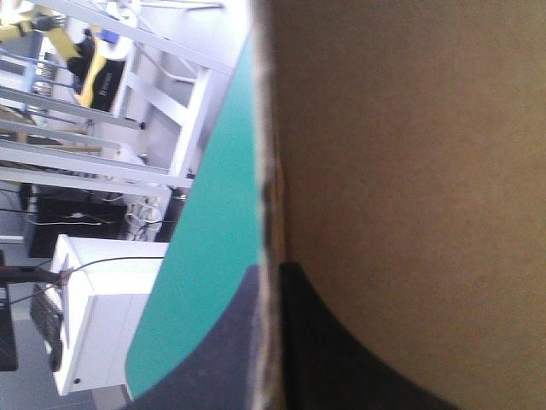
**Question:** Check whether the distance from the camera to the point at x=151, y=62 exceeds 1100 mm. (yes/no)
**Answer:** yes

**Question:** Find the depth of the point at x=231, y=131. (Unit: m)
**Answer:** roughly 0.488 m

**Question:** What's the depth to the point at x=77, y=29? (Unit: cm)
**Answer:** roughly 290.1 cm

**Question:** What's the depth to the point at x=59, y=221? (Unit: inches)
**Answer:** roughly 90.7 in

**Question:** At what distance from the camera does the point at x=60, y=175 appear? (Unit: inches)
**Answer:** roughly 67.6 in

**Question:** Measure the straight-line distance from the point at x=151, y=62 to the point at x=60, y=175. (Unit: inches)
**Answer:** roughly 36.8 in

